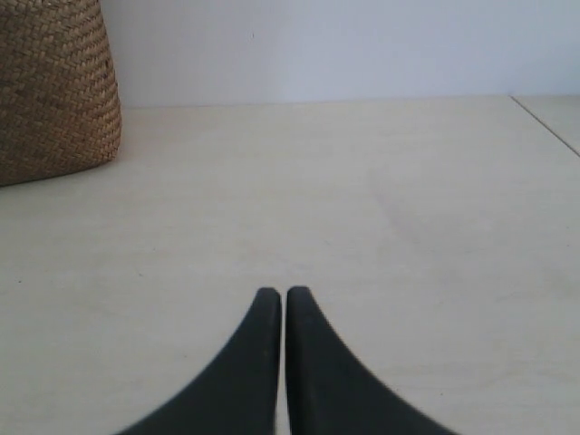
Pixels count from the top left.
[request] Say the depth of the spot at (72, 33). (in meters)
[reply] 0.433 m
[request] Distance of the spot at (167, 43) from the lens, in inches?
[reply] 23.5 in
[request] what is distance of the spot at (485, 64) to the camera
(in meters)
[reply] 0.637 m
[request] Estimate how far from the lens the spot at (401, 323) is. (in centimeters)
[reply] 33.1 cm
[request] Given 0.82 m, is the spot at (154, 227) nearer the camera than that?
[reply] Yep
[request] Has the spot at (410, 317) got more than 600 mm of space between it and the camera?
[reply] Nope
